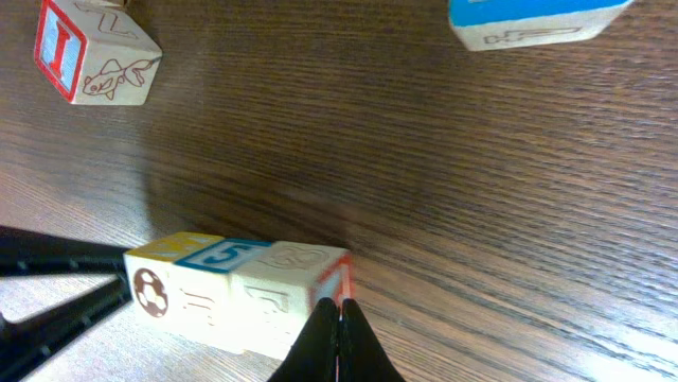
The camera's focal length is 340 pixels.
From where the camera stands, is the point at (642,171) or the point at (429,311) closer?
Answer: The point at (642,171), by the look of it.
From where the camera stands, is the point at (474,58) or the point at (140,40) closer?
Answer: The point at (474,58), by the look of it.
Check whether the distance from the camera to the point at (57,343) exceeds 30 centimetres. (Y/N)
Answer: N
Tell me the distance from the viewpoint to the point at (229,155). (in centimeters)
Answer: Somewhere near 14.4 centimetres.
